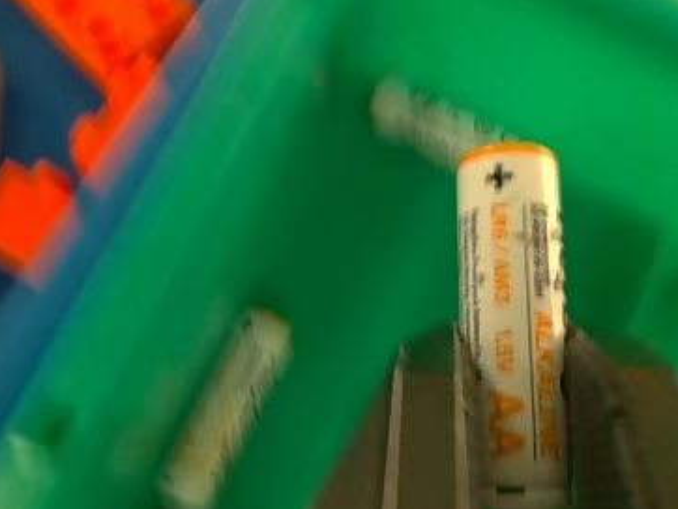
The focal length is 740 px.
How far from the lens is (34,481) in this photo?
105 mm

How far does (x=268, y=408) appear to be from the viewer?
17.1cm

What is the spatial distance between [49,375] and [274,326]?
0.071m

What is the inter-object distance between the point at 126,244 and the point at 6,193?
0.237ft

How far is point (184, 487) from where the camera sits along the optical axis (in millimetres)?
162

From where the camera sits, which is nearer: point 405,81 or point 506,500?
point 506,500

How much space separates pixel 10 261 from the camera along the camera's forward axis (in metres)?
0.168

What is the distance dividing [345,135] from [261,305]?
4.7 cm

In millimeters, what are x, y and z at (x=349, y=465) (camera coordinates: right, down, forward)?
(1, 19, 65)

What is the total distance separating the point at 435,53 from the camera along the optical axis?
6.70 inches

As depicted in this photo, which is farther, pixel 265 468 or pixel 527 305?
pixel 265 468

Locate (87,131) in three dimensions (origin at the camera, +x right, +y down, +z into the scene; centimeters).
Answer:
(-5.8, -2.8, 17.7)

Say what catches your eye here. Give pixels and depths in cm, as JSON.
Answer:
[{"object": "AA battery", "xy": [510, 326], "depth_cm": 8.8}]

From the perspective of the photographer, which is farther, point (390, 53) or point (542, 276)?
point (390, 53)

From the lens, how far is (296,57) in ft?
0.465

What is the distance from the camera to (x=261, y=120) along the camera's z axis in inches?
5.42

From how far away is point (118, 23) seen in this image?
189 millimetres
